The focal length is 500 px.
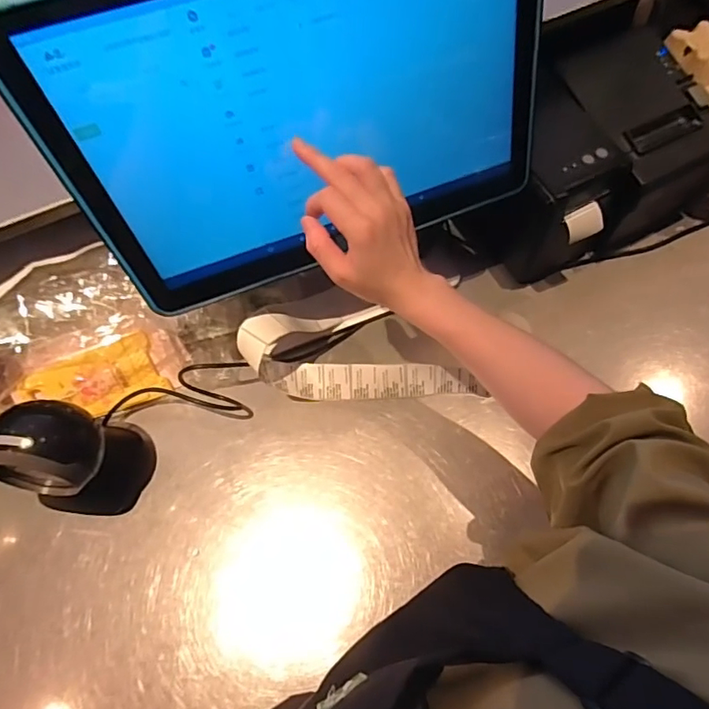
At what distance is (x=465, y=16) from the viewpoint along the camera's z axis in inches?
15.91

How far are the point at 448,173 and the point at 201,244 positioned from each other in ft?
0.77

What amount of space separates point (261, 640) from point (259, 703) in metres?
0.05

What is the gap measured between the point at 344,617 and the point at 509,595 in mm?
247

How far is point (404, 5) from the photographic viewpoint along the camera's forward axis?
0.40 meters

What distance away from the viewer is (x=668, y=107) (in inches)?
21.92

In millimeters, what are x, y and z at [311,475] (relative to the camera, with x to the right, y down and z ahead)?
(-47, 138, 563)

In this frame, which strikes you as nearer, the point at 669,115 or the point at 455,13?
the point at 455,13

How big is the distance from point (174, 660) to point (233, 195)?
43.3 centimetres

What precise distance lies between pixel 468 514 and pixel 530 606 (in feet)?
0.76

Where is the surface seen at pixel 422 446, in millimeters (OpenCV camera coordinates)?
(77, 104, 547)

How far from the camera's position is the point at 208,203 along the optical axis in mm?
443

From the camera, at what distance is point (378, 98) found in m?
0.43

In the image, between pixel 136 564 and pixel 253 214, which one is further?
pixel 136 564

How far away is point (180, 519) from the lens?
54.2cm

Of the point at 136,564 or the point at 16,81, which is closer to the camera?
the point at 16,81

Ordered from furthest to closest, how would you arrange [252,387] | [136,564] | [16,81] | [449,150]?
[252,387] → [136,564] → [449,150] → [16,81]

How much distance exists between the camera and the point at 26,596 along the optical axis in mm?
521

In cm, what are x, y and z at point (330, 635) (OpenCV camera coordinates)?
(-2.4, 28.2, 48.5)

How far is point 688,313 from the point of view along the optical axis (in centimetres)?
59.7

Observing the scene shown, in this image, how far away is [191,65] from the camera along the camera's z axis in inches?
14.74

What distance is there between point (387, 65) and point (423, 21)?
0.129 ft

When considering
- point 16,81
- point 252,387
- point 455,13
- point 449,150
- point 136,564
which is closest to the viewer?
point 16,81
